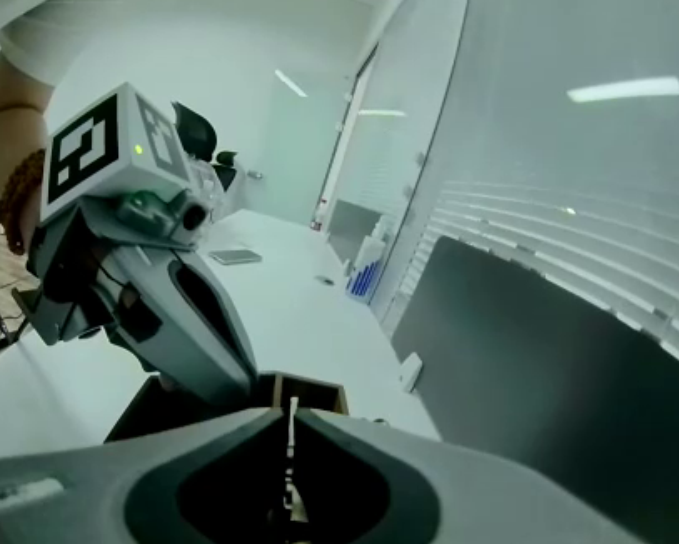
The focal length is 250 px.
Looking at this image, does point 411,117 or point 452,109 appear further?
point 411,117

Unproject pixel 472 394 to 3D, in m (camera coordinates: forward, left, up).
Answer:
(0.320, -0.193, -0.168)

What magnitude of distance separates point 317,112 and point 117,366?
7.126 feet

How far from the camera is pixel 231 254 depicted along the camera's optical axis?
2.600 feet

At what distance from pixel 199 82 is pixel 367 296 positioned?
228.0 centimetres

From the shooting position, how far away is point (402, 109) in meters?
0.815

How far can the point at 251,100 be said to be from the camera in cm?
175.7

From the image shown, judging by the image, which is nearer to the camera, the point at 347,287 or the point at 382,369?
the point at 382,369

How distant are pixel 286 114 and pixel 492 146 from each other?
192.5 cm

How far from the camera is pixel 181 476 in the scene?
43 mm

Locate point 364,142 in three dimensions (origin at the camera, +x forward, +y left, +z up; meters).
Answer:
(1.188, -0.140, 0.644)

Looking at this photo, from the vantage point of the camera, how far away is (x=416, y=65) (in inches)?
29.83

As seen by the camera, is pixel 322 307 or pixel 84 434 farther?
pixel 322 307

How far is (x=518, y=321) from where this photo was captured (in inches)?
11.54

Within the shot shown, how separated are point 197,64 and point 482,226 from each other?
2.536 metres

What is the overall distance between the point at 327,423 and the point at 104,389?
337mm

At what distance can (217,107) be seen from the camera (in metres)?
1.717

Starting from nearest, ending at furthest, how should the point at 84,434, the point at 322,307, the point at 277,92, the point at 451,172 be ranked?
1. the point at 84,434
2. the point at 451,172
3. the point at 322,307
4. the point at 277,92

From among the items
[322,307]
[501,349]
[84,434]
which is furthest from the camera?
[322,307]

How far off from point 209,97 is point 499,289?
2397 mm

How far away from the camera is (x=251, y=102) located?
69.35 inches

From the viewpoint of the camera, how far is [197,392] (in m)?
0.133

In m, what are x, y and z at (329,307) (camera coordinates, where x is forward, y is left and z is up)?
(0.688, 0.026, -0.099)
